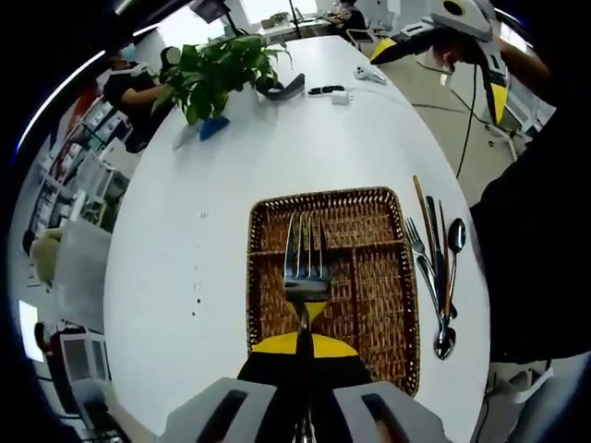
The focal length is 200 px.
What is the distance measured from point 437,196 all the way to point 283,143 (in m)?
0.378

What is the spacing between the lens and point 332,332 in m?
0.285

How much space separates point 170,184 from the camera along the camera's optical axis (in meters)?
0.500

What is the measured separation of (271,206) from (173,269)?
0.965 ft

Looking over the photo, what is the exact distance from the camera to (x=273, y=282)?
0.329 m

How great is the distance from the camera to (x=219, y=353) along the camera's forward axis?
310 millimetres

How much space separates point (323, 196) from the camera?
1.086 ft

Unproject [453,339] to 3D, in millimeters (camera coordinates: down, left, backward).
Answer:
(174, -258, -235)

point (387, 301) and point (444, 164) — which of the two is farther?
point (444, 164)

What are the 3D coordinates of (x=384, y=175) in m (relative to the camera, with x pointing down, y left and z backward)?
(-0.133, -0.162, -0.367)

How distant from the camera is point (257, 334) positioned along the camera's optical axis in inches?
11.57

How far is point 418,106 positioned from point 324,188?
6.306 feet

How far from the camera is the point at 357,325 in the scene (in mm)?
280

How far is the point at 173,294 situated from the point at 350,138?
22.19 inches

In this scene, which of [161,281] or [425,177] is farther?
[161,281]

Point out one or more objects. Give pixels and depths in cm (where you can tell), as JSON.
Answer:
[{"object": "green potted plant", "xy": [217, 69]}, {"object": "white table", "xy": [175, 231], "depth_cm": 42.7}, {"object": "fork", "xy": [306, 268]}, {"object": "brown wicker tray", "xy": [380, 313], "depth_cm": 28.0}]

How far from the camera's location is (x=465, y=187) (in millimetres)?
1047

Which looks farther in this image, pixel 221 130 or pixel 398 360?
pixel 221 130
